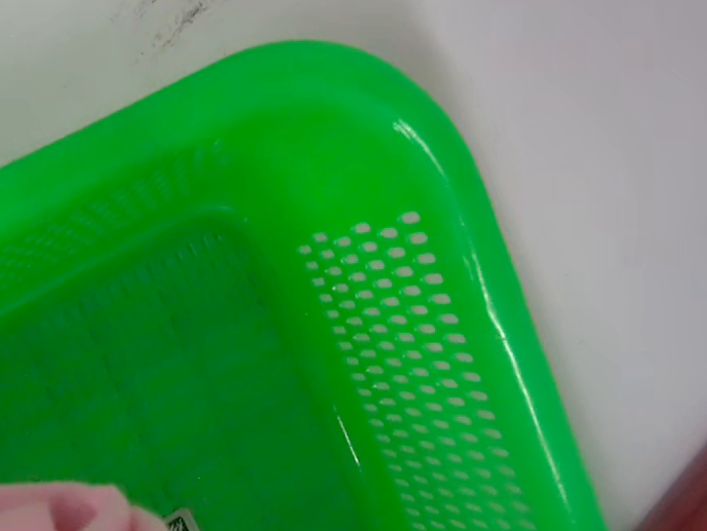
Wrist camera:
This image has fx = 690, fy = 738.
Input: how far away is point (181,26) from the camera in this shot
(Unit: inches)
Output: About 11.5 inches from the camera.
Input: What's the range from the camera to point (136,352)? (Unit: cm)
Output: It's 28.1 centimeters away.
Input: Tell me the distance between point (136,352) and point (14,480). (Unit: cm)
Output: I get 7.1 centimeters.
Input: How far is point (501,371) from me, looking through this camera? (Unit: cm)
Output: The camera is 26.2 centimeters from point (501,371).
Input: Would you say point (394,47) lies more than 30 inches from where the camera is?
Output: No
